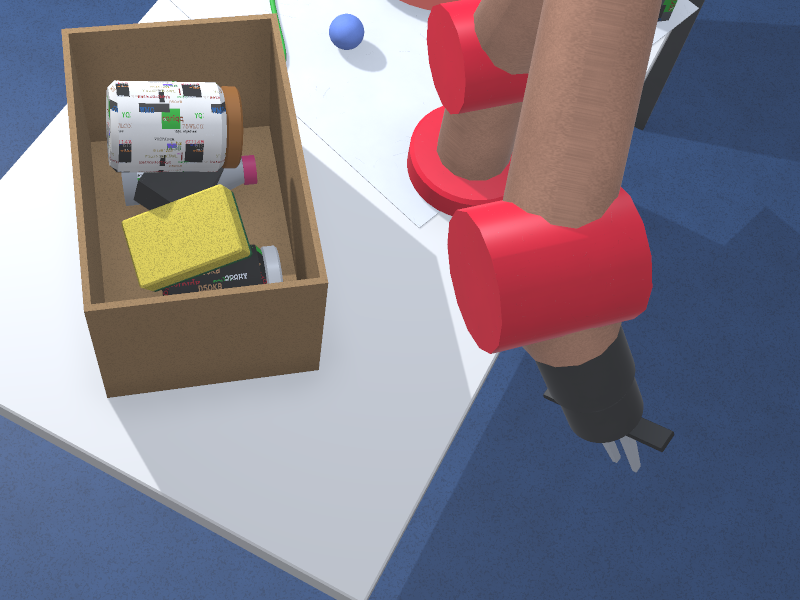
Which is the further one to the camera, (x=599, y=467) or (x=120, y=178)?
(x=599, y=467)

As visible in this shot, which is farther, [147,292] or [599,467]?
[599,467]

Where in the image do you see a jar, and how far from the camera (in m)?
(173, 126), 1.025 m

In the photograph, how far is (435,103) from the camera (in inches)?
51.05

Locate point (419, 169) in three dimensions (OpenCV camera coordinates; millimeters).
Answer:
(20, -136, 1209)

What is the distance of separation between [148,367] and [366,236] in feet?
0.91

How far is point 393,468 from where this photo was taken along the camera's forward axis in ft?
3.55

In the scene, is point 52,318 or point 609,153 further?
point 52,318

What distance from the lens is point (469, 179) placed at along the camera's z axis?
3.957 ft

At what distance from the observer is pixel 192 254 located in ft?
3.36

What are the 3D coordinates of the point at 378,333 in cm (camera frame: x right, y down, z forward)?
(-2.1, 3.3, 115.0)

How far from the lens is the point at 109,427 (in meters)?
1.07

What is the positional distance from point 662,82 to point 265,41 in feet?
3.47

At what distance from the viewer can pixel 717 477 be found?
1.81 metres

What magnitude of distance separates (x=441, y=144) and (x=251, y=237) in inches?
8.57

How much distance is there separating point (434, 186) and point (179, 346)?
1.083 feet

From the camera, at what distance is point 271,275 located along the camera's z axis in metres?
1.08

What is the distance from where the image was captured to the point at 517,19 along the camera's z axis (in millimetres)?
959
